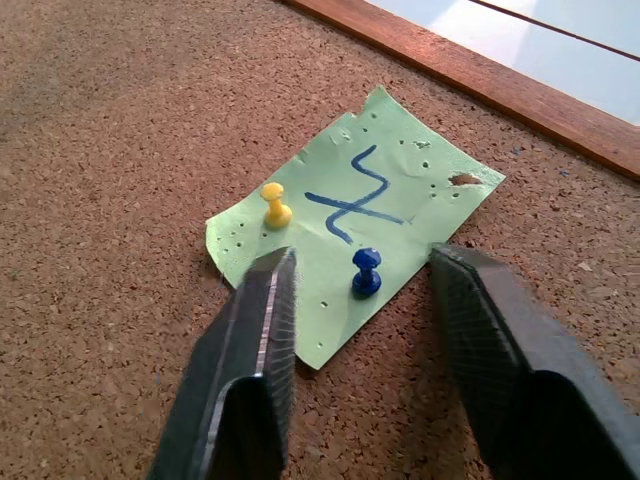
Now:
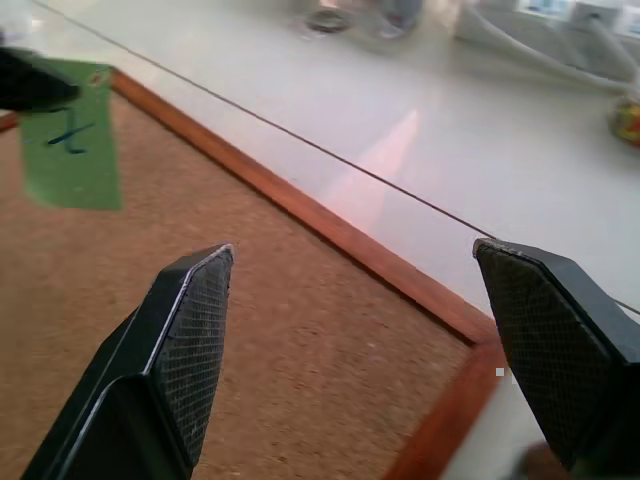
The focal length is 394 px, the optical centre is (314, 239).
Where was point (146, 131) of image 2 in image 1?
out of view
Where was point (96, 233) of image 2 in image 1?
[66, 92]
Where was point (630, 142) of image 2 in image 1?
out of view
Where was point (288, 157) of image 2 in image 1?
out of view
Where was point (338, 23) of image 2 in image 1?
out of view
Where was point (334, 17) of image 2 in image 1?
out of view
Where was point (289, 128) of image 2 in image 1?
out of view
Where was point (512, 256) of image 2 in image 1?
on the gripper
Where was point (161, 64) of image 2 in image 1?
out of view
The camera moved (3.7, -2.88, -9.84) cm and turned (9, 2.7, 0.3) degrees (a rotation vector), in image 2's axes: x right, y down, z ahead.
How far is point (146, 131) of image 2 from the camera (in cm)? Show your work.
Same point in image 1: out of view, so can't triangulate
Depth ≈ 31.7 cm
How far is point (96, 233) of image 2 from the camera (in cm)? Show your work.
Same point in image 1: (66, 92)
Lens distortion: small
Corrected for the turn = (66, 92) rotated by (-9, -2.7, -0.3) degrees = (51, 157)
Disparity in y = 157 − 233 = -76 px
Pixels from centre = 157 − 239 = -82 px
Depth = (focal length × move down − pixels from centre × move ahead) / disparity = (394 × (-2.88) − (-82) × (-9.84)) / (-76) = (-1134.72 − 806.88) / (-76) = -1941.6 / (-76) = 25.5 cm
